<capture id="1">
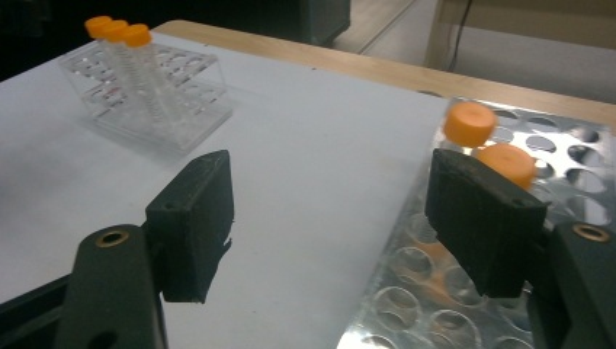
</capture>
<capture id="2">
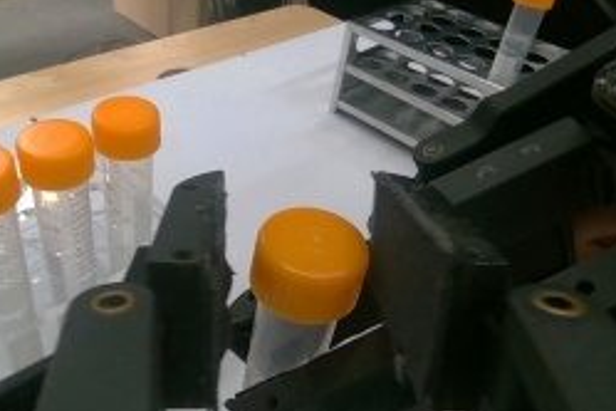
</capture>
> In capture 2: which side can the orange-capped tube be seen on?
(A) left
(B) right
A
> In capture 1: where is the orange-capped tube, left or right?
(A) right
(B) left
B
